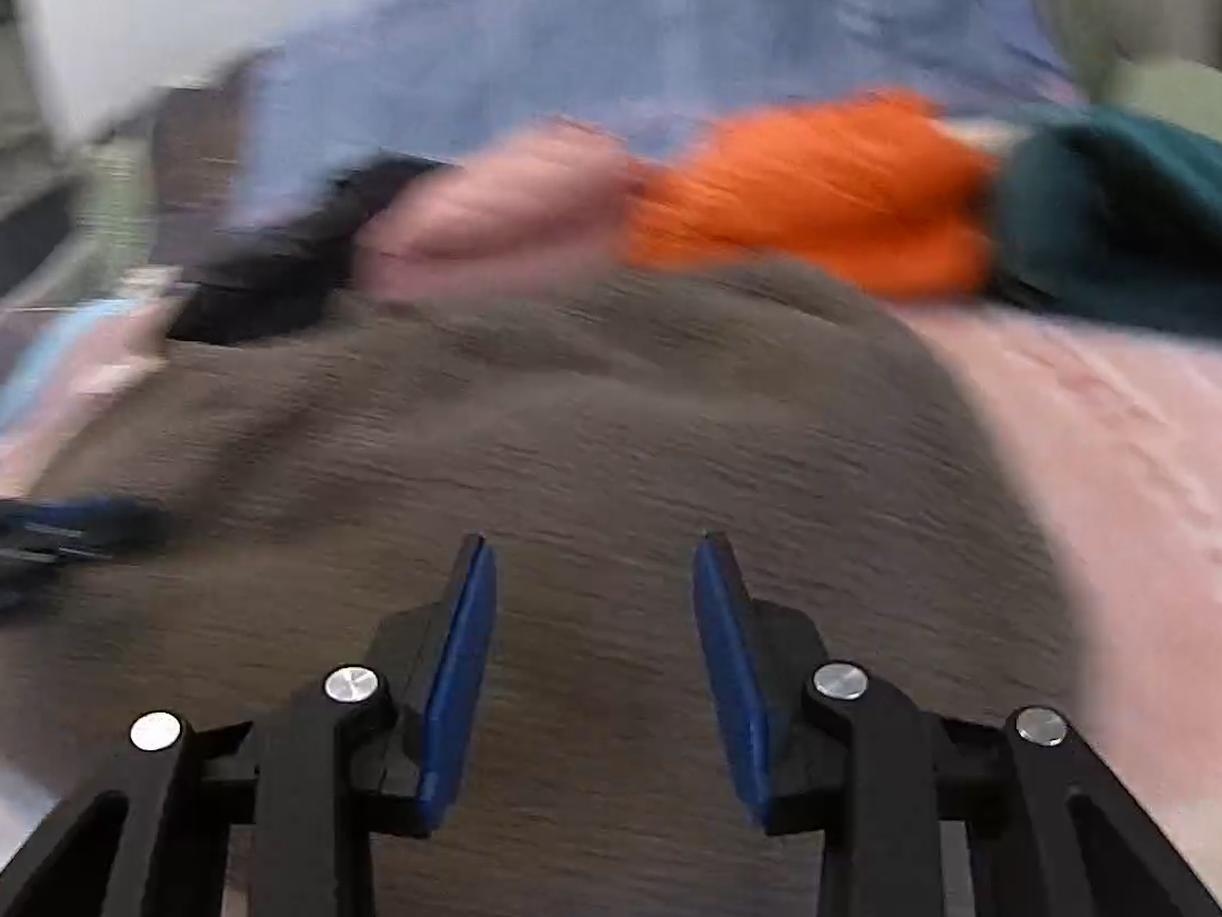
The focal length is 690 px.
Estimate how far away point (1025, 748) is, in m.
0.063
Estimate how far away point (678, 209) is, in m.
0.479
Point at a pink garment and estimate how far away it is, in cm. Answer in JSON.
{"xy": [527, 217], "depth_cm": 52.9}
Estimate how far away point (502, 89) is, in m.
1.175
